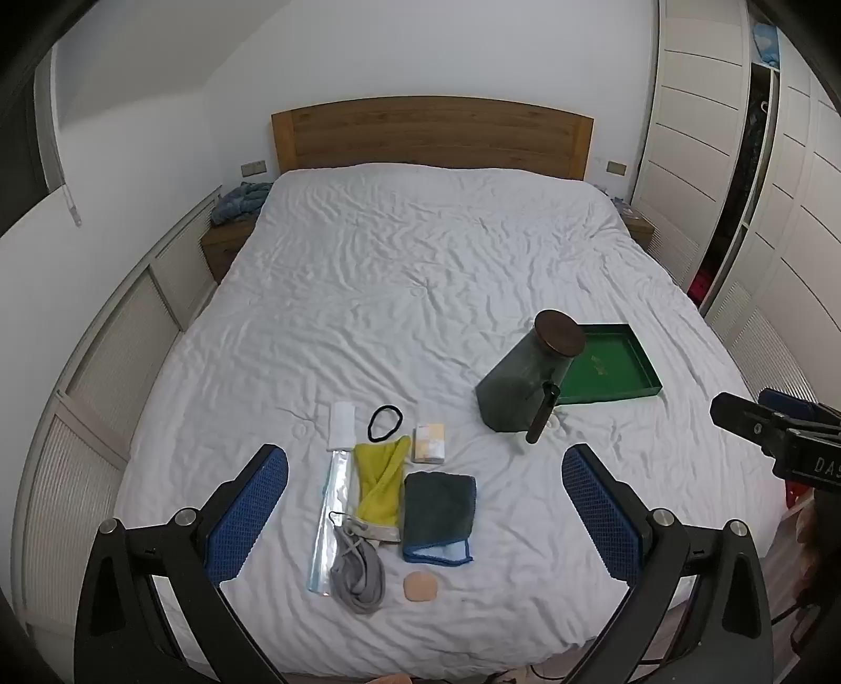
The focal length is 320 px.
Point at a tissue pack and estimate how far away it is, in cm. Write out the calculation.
Location: (430, 443)
Edge pixels: (412, 444), (444, 444)
Size in pixels = 444 − 412 = 32 px
Real size ≈ 5.6 cm
Depth = focal length × real size / size in pixels = 320 × 5.6 / 32 = 56.0 cm
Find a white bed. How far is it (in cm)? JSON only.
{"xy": [421, 263], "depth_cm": 91.8}
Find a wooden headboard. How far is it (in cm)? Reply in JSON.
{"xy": [431, 137], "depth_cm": 141.7}
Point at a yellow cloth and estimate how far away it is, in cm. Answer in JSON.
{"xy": [380, 482], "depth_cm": 47.1}
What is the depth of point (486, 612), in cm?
35.2
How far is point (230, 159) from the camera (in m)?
1.42
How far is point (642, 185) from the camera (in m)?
1.49
